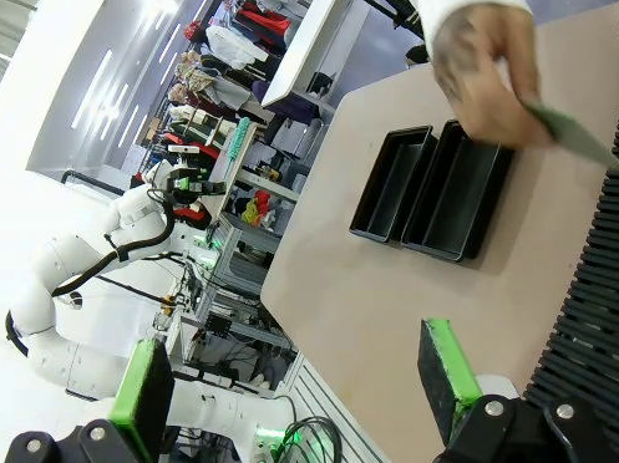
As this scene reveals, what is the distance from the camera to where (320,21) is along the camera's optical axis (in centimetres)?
197.4

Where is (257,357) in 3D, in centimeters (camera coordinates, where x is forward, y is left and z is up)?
(338.6, 40.6, -98.0)

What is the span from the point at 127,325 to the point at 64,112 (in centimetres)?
286.0

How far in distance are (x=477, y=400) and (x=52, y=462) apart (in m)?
0.102

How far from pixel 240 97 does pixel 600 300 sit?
5.669 m

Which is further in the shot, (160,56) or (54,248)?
(160,56)

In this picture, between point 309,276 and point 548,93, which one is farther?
point 309,276

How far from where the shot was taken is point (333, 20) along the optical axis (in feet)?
6.472

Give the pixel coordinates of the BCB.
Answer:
(582, 136)

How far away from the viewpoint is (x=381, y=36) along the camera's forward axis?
146.28 inches

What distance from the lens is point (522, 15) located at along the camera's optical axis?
0.911 ft

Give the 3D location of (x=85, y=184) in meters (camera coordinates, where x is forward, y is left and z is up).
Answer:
(4.378, 2.387, 0.485)

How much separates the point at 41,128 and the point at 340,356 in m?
4.222

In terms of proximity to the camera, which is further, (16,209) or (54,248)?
(16,209)

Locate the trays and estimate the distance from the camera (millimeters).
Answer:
(432, 192), 601 millimeters

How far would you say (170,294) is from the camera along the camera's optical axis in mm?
3068

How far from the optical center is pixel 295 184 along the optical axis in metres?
3.435

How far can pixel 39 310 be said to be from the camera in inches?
32.11

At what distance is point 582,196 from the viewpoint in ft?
1.253
